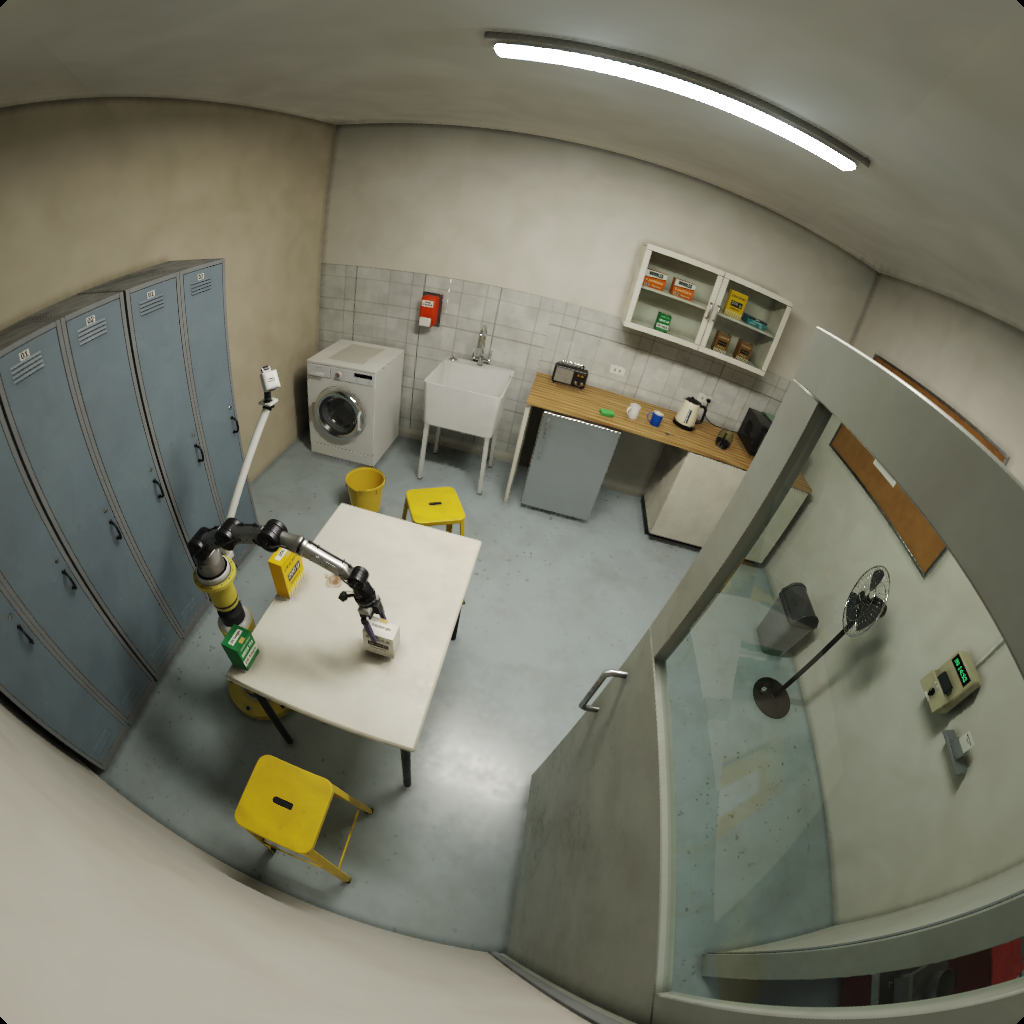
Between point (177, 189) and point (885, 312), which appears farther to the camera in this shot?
point (885, 312)

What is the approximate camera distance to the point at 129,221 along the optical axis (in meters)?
1.11

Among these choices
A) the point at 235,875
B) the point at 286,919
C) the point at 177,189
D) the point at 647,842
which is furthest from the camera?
the point at 177,189

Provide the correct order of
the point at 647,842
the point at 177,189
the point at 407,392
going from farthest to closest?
the point at 407,392, the point at 177,189, the point at 647,842

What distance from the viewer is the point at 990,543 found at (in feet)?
0.68

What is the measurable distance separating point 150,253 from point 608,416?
2.95 metres

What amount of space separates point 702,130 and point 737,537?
177.3 cm

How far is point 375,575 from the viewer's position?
1664 mm

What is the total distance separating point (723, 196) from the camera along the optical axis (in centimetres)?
219.4

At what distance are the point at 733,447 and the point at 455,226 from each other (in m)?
2.66

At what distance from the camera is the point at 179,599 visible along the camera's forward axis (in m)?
1.79

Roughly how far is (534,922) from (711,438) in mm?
3157

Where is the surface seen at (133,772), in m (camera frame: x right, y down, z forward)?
(-1.824, 1.255, 1.242)

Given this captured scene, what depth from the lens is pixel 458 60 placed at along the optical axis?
0.97m

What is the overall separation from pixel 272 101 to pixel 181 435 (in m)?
1.95

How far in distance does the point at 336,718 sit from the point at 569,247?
10.086 ft

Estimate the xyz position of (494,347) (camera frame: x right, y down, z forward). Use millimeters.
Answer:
(-137, -1285, 3222)

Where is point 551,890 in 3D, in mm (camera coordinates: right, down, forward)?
(124, 1189, 993)

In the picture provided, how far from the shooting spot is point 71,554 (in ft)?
3.42

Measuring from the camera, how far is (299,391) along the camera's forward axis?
3.34 m

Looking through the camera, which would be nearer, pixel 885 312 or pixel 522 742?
pixel 522 742

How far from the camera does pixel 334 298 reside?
3118 mm

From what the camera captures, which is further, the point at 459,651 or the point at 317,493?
the point at 317,493
